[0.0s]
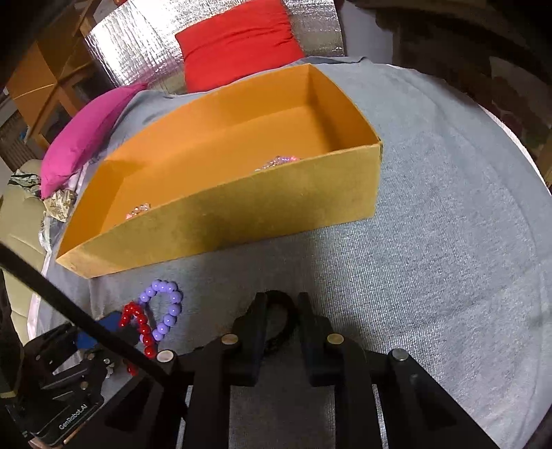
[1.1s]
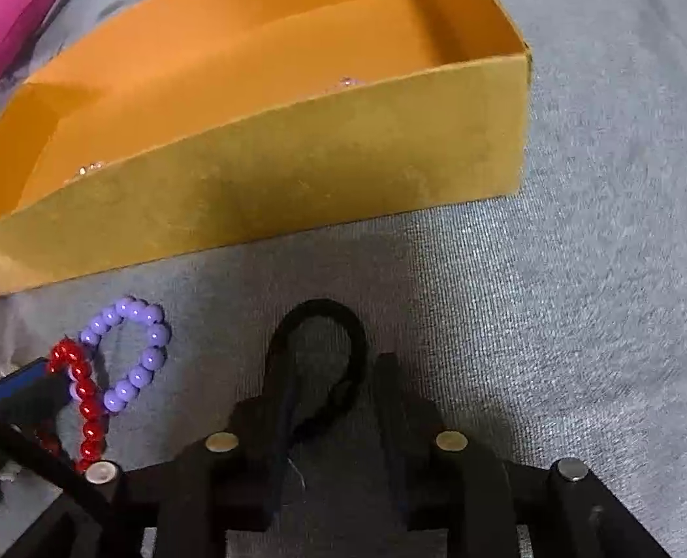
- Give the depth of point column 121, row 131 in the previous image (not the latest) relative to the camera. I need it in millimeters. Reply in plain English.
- 389mm.
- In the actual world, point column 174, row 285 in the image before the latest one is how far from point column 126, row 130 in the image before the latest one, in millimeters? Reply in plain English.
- roughly 516mm
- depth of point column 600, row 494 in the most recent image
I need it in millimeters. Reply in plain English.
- It's roughly 59mm from the lens.
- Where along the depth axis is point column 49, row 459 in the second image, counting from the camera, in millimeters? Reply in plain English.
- The depth is 47mm.
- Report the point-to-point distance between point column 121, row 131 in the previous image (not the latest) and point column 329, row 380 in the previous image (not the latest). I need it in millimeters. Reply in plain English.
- roughly 648mm
